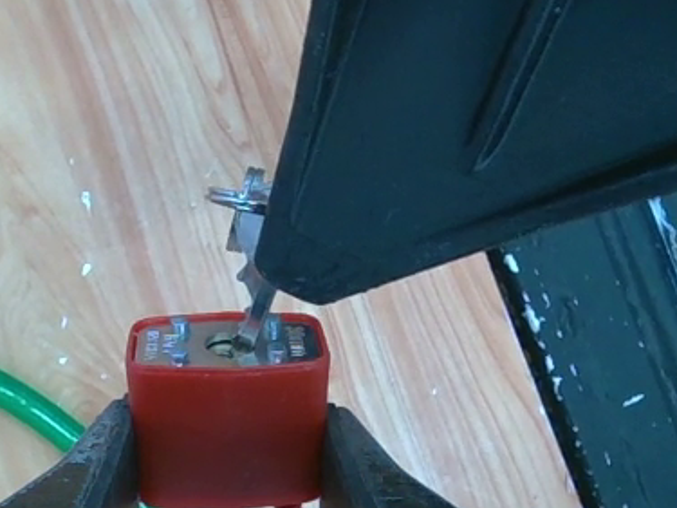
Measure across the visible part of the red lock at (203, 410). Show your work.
Actual size ~ 3.2 cm
Opposite edges: (130, 410), (325, 410)
Apparent size = 325 - 130 = 195 px
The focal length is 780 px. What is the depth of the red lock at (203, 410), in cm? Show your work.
Depth = focal length * actual size / apparent size = 780 * 3.2 / 195 = 12.8 cm
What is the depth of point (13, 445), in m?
0.286
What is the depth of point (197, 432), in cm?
12.8
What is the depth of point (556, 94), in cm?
8.7
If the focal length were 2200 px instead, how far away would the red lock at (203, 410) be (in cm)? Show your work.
Depth = focal length * actual size / apparent size = 2200 * 3.2 / 195 = 36.1 cm
